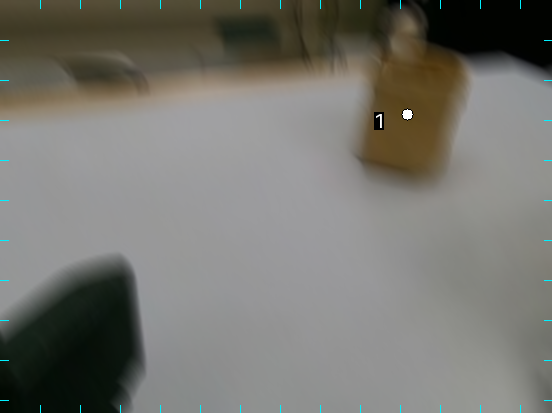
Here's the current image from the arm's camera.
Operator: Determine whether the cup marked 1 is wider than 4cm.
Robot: Yes
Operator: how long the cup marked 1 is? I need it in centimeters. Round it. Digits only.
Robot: 10
